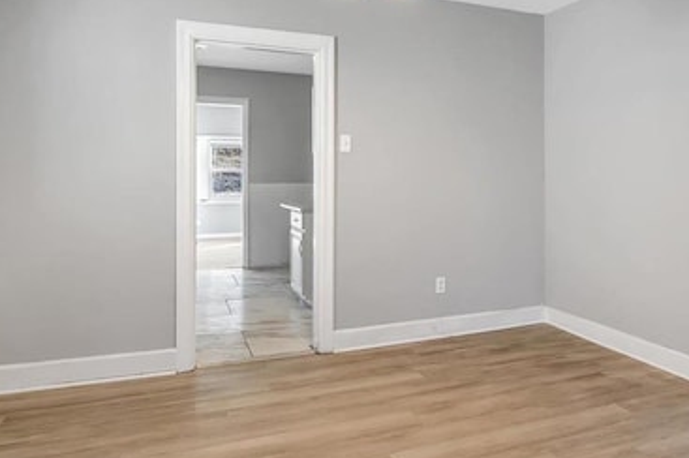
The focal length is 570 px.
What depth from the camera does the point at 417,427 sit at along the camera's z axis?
2.89 meters

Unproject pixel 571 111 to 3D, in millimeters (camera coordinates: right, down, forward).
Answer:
(1792, -920, 4249)

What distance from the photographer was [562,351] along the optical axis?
3921 millimetres

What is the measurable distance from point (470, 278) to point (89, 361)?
2.62 m

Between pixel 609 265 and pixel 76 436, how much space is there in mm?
3356

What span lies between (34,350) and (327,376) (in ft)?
5.48

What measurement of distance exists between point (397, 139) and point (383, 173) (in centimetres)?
27

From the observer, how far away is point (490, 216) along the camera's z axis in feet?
14.7

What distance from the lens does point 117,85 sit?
11.8 ft

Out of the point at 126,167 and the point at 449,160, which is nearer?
the point at 126,167

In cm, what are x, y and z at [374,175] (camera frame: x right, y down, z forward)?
(23, -40, 416)

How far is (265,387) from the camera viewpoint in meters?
3.52

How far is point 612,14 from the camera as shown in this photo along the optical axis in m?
3.74

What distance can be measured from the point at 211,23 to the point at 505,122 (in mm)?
2328

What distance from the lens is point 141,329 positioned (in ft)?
12.4

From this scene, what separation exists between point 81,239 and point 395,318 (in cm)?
211

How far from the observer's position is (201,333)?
4.78 m

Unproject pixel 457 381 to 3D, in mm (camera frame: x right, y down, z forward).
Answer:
(689, 909, 3462)

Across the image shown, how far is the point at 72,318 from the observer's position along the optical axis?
366 centimetres

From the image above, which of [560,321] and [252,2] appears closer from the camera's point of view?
[252,2]

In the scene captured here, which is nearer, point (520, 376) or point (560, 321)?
point (520, 376)
